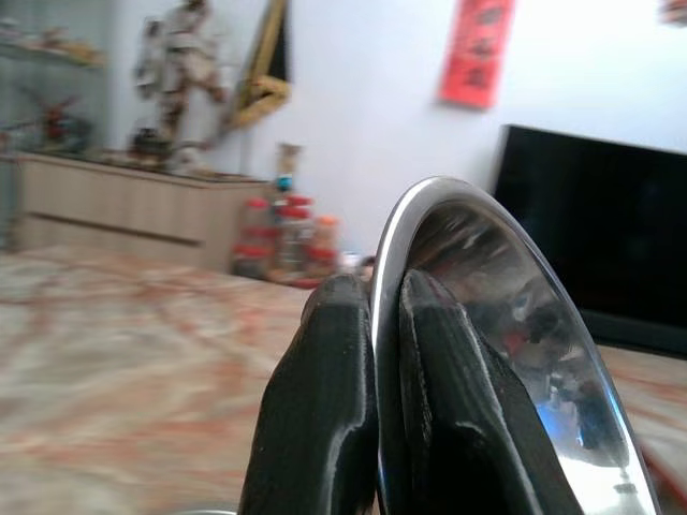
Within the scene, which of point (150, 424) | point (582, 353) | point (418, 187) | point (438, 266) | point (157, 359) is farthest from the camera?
point (157, 359)

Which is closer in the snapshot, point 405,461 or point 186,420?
point 405,461

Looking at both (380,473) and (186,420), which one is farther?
(186,420)

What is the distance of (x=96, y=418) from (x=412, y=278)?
1.360 feet

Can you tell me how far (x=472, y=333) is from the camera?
0.071 metres

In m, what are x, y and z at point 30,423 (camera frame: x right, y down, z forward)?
(-0.274, 0.145, 0.374)

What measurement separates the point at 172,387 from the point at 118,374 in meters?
0.063

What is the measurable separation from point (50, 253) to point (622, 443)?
99.6cm

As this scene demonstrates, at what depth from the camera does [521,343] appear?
0.642 feet

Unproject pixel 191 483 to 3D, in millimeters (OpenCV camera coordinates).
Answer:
(-121, 177, 335)

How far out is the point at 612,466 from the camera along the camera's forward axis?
184mm

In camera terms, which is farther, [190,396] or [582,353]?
[190,396]

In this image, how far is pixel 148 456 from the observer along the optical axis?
357 mm

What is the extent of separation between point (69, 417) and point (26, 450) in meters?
0.045

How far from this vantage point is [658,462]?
473mm

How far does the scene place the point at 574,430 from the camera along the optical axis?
193 mm

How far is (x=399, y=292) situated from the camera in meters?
0.089

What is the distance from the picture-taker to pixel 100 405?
0.415m

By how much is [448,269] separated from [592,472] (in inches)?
4.33

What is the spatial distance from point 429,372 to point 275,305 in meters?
0.750

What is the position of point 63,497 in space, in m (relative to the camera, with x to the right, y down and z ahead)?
(-0.200, 0.171, 0.305)

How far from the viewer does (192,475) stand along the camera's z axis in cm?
34.3

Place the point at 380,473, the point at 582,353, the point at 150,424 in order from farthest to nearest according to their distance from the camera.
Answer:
the point at 150,424, the point at 582,353, the point at 380,473
